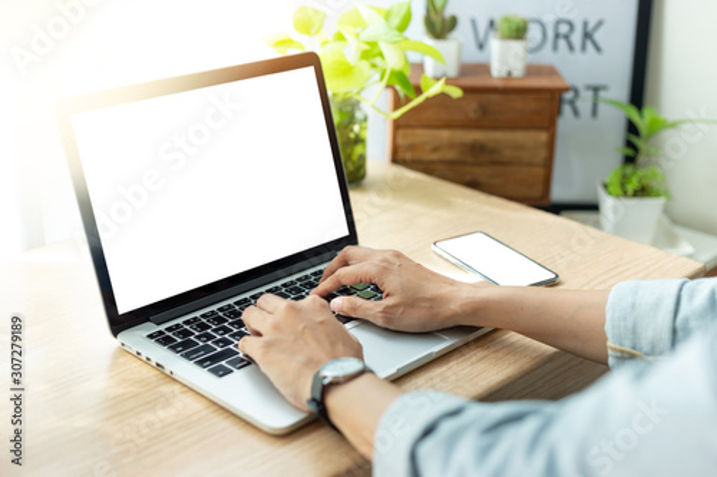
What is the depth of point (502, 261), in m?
1.10
